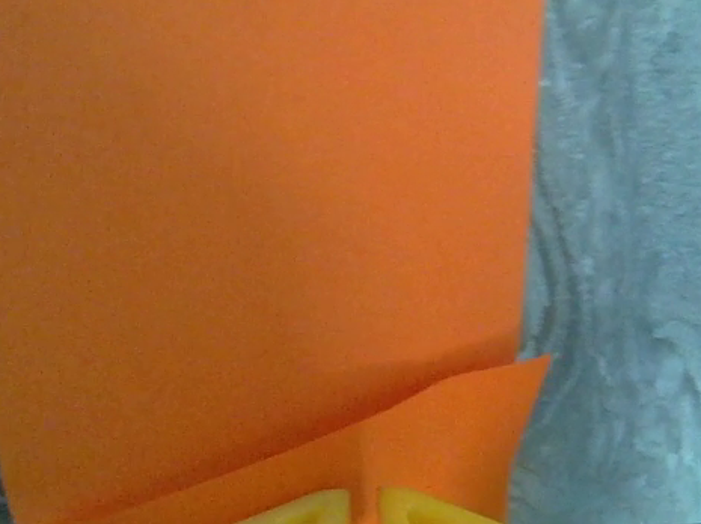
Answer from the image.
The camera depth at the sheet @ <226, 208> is 2.9 in.
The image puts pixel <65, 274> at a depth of 2.5 in.
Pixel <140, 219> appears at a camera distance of 2.7 in.
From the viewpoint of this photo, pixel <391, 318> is 3.8 in away.
